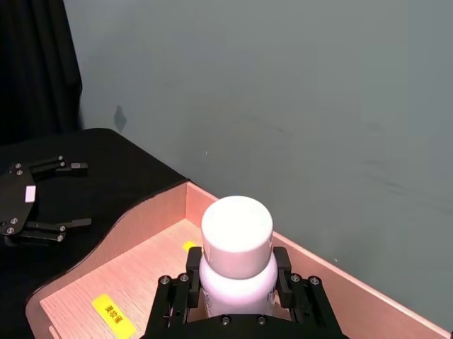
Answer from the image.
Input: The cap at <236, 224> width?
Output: 31 millimeters
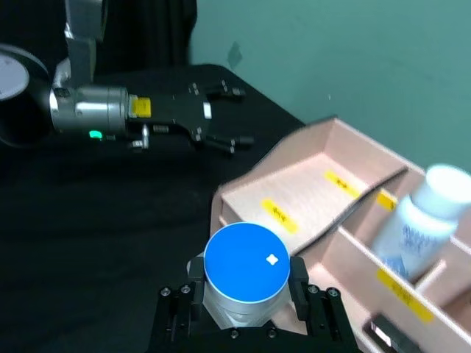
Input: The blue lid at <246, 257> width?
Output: 45 millimeters
